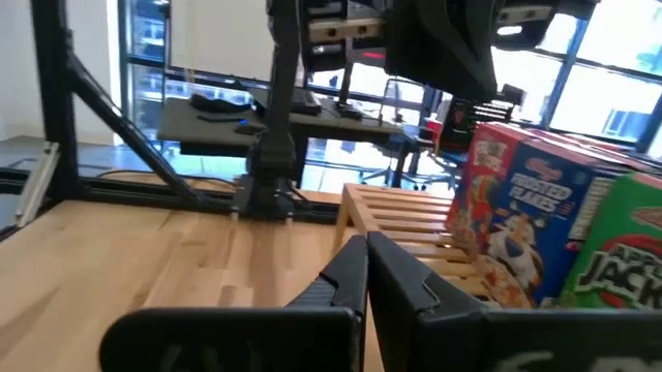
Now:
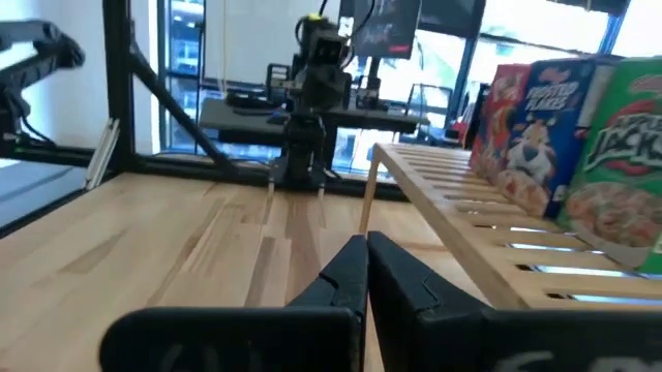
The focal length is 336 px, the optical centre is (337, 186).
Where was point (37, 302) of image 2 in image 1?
out of view
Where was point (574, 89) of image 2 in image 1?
[566, 196]
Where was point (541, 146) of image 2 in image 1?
[526, 246]
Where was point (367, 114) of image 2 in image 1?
[341, 124]
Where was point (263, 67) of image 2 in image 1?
[233, 59]
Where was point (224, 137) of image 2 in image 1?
[187, 150]
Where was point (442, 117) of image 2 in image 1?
[416, 113]
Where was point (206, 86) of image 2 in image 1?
[172, 75]
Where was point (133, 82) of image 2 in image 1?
[74, 100]
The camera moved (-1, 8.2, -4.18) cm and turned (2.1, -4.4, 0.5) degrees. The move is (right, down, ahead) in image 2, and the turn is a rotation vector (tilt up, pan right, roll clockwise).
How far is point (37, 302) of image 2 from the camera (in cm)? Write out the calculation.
Match in image 1: out of view, so can't triangulate
Estimated depth ≈ 32.8 cm
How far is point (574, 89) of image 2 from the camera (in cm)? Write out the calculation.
Match in image 1: (566, 196)
Lens distortion: small
Corrected for the turn = (566, 196) rotated by (-2.1, 4.4, -0.5) degrees = (607, 207)
Shift in y = 207 - 89 = 118 px
Pixels from centre = 207 - 186 = 21 px
Depth = (focal length × move down - pixels from centre × move ahead) / shift = (336 × 8.2 - 21 × (-4.18)) / 118 = (2755.2 - (-87.78)) / 118 = 2842.98 / 118 = 24.1 cm
